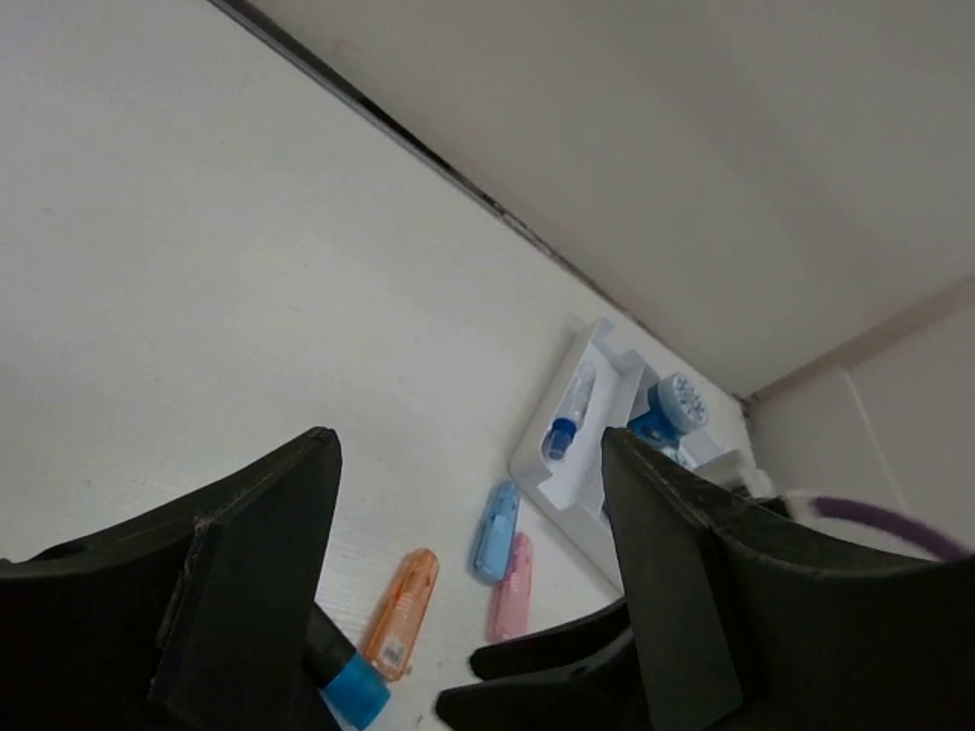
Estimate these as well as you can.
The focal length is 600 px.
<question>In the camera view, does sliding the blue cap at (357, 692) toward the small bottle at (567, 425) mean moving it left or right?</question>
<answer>right</answer>
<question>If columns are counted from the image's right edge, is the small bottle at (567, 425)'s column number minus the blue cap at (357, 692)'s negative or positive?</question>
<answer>negative</answer>
